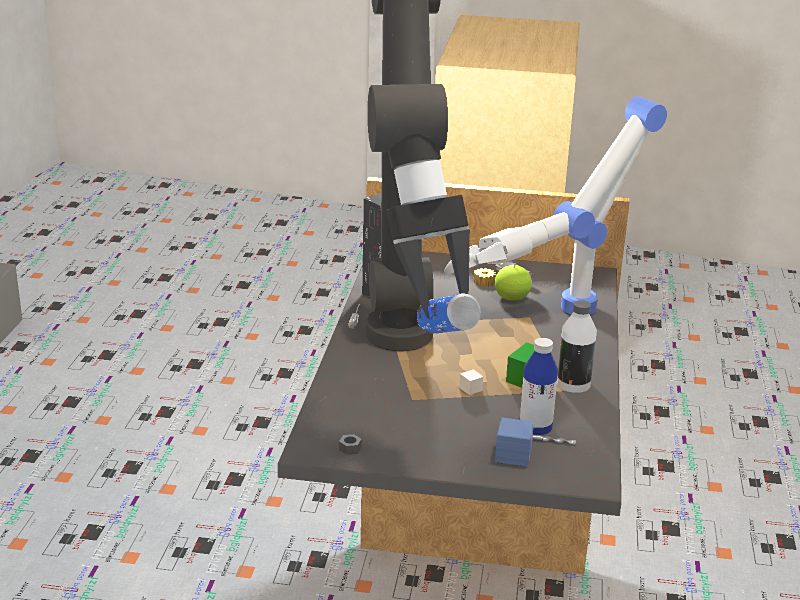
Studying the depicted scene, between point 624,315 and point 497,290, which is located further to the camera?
point 624,315

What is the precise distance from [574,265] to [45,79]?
353.9cm

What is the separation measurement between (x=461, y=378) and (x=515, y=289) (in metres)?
0.35

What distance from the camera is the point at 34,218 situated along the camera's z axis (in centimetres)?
490.0

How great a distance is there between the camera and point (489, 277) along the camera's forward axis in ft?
8.29

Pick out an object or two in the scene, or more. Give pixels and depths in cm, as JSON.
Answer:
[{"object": "bottle", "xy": [539, 387], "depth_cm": 199.3}, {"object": "gear", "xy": [484, 277], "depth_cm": 252.5}]

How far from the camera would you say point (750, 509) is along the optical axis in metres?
3.28

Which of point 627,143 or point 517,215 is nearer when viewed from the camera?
point 627,143

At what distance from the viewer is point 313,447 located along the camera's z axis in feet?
6.50

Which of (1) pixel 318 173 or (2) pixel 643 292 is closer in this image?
(2) pixel 643 292

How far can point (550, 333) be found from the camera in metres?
2.36

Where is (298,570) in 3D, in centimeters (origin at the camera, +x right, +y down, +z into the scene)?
(-25.0, 66.7, 300.0)

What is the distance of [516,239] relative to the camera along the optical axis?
2.21m

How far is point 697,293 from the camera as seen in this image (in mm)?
4458

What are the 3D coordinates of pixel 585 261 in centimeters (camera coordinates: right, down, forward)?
(36.3, -7.5, 238.3)

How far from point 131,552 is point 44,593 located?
0.24m

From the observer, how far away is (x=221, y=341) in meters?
4.03

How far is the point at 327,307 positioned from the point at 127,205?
1.24 metres
